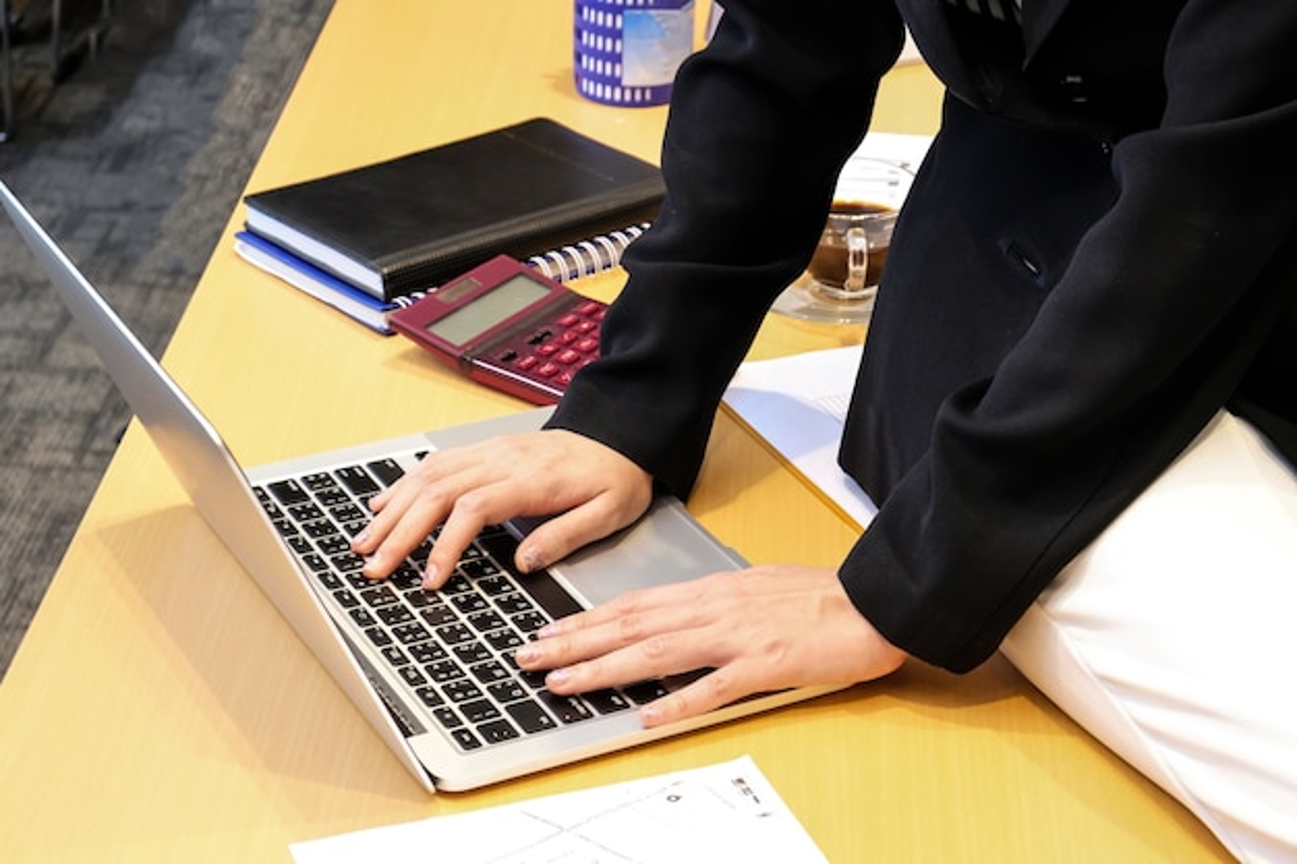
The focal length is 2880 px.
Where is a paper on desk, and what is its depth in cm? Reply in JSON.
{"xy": [804, 417], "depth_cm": 155.2}
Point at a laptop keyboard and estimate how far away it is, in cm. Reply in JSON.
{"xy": [440, 622], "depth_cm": 135.2}
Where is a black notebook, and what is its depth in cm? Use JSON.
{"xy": [456, 206], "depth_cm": 170.2}
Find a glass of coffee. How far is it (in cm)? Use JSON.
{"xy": [850, 245], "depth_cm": 164.4}
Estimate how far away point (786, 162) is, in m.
1.501
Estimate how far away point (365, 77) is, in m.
1.939
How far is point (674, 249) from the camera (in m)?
1.495
